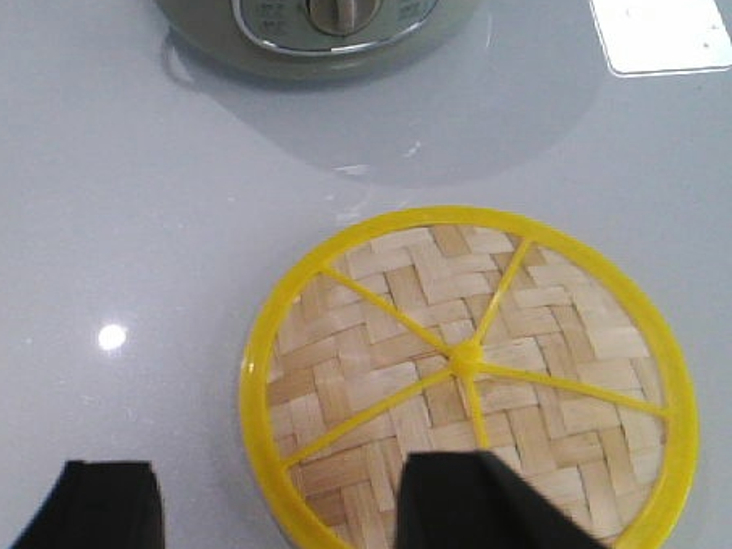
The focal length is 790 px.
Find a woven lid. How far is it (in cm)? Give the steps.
Pixel: (437, 326)
Edge pixels: (246, 440), (681, 356)
Size in pixels = sqrt((681 - 246)**2 + (440 - 356)**2) = 443 px
Actual size ~ 21.7 cm
Depth = focal length * actual size / size in pixels = 790 * 21.7 / 443 = 38.7 cm
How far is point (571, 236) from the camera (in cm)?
43.5
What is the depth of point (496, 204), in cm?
47.3
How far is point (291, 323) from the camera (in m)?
0.416
